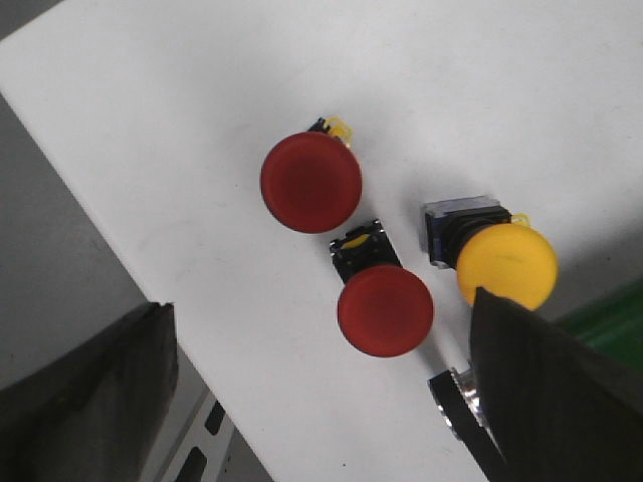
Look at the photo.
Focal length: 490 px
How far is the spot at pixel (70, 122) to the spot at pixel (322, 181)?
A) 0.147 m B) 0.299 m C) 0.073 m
A
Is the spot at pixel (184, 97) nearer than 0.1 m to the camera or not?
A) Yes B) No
B
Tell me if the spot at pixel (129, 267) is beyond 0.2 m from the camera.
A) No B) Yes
B
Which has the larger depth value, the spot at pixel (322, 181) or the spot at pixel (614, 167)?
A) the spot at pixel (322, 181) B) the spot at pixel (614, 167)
B
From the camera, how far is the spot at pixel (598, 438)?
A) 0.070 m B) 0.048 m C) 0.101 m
A
